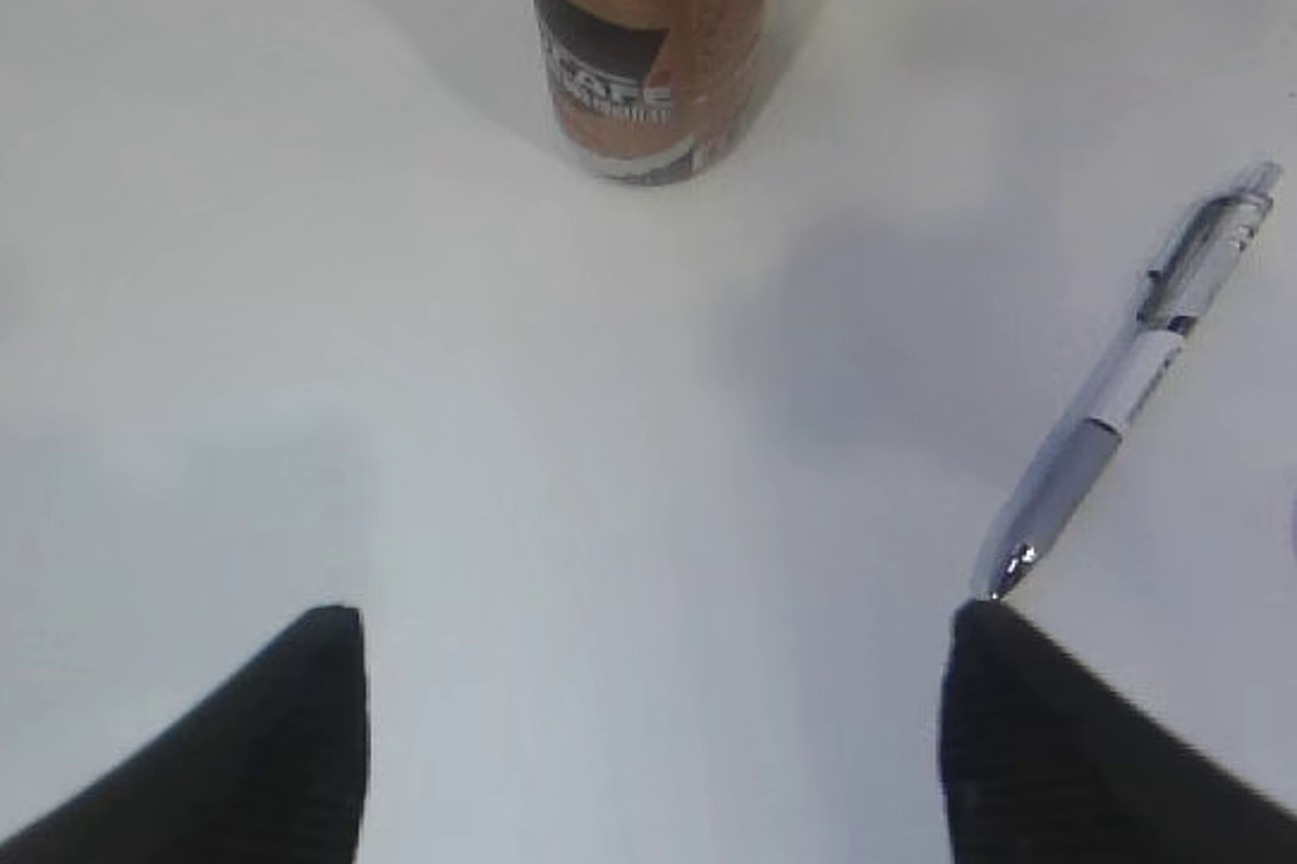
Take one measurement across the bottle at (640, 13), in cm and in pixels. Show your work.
Physical size: about 5.3 cm
Opposite edges: (537, 13), (762, 13)
Size in the image = 762 - 537 = 225 px
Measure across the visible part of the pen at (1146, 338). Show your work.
Physical size: about 14.8 cm
Opposite edges: (984, 590), (1256, 171)
Size in the image = sqrt((1256 - 984)^2 + (590 - 171)^2) = 500 px
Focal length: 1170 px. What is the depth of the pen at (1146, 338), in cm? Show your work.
Depth = focal length * physical size / size in the image = 1170 * 14.8 / 500 = 34.6 cm
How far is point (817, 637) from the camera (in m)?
0.32
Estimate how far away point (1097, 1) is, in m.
0.36
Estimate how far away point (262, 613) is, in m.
0.32
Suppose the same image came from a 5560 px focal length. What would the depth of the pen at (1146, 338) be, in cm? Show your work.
Depth = focal length * physical size / size in the image = 5560 * 14.8 / 500 = 164.6 cm
